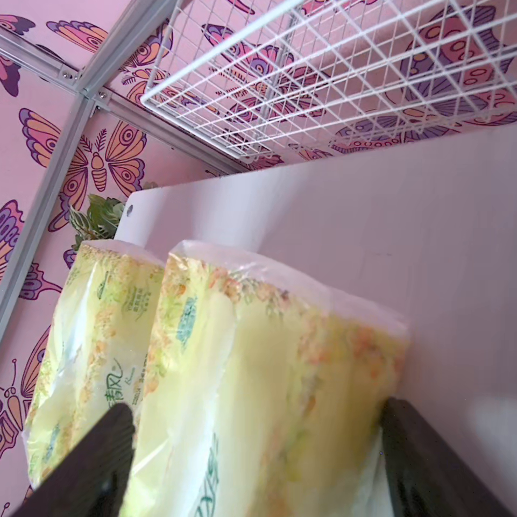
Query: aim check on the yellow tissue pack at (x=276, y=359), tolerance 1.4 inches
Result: Yes.
